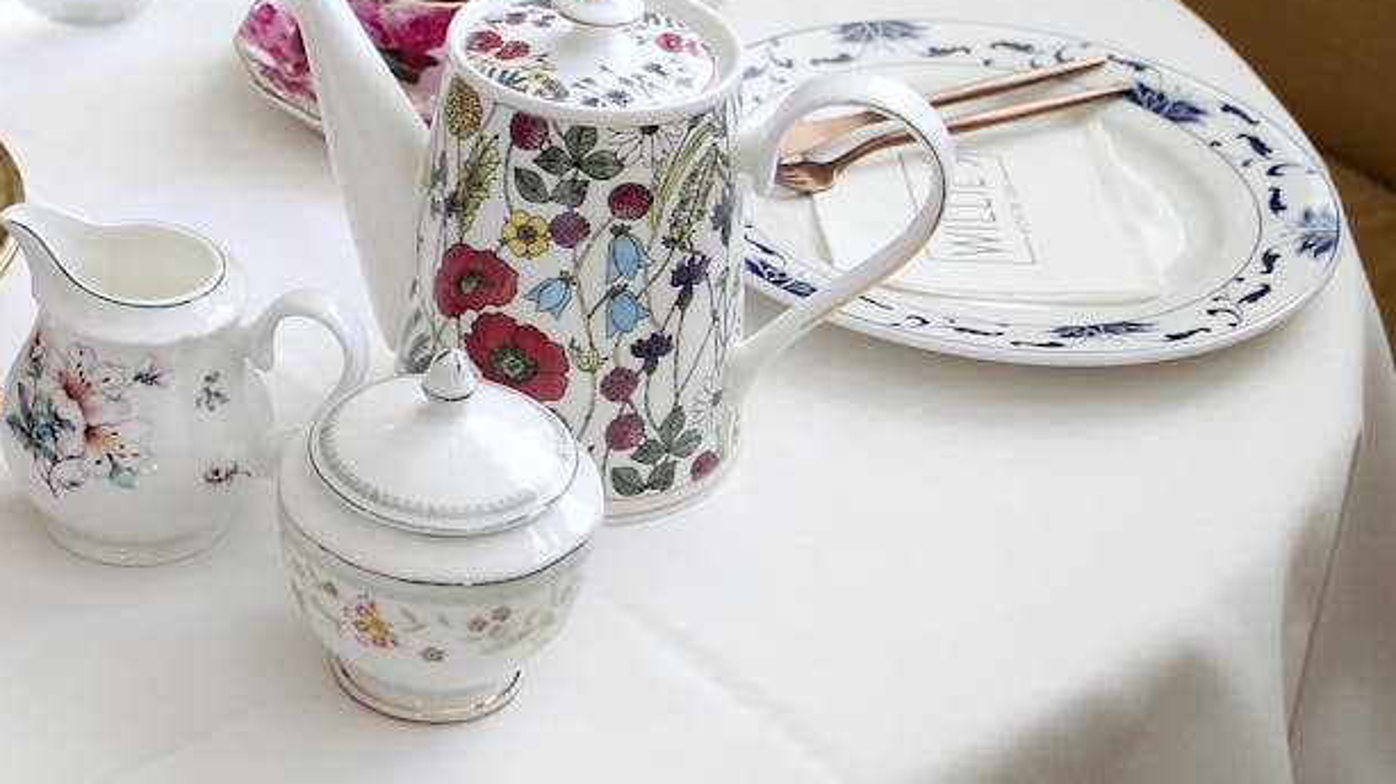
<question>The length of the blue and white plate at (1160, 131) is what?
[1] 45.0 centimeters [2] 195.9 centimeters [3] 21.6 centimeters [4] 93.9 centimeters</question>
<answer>[3] 21.6 centimeters</answer>
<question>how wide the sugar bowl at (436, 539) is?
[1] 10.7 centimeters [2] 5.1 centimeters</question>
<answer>[1] 10.7 centimeters</answer>
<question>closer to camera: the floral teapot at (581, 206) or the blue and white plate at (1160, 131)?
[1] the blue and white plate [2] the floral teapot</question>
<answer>[2] the floral teapot</answer>
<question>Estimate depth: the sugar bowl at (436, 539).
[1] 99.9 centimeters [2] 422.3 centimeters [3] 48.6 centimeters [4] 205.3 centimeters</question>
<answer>[1] 99.9 centimeters</answer>
